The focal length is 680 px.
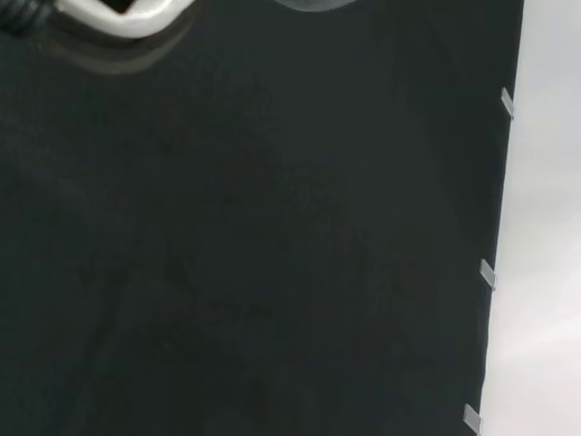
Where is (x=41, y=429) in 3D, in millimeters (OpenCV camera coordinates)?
(-115, 98, 316)

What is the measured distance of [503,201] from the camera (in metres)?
0.849

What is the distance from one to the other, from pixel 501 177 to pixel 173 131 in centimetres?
56.9

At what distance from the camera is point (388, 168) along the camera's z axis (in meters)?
0.619

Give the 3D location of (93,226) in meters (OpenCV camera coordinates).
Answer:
(-0.101, 0.005, 0.349)

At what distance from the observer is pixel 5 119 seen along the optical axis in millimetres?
314

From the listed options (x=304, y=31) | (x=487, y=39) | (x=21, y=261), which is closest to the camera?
(x=21, y=261)

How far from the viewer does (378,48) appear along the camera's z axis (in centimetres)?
62.5

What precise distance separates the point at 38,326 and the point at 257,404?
17.1 cm

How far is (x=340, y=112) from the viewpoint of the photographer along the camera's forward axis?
55.9cm

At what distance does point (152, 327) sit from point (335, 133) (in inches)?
9.64

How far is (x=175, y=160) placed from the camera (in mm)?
401

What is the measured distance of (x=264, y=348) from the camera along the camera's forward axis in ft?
1.487

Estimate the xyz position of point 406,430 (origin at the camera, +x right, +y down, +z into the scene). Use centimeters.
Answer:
(10.1, 18.5, 59.9)

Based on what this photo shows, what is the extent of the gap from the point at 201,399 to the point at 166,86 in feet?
0.610

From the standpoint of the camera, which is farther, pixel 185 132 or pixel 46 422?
pixel 185 132

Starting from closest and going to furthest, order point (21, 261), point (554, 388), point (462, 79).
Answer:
1. point (21, 261)
2. point (554, 388)
3. point (462, 79)

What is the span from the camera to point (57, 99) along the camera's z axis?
0.338m

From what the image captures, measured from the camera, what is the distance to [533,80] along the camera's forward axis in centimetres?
91.2

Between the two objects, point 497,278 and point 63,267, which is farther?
point 497,278

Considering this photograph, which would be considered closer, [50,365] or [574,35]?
[50,365]

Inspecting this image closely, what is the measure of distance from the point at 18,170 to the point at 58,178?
22 mm

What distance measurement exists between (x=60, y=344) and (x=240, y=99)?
204 mm
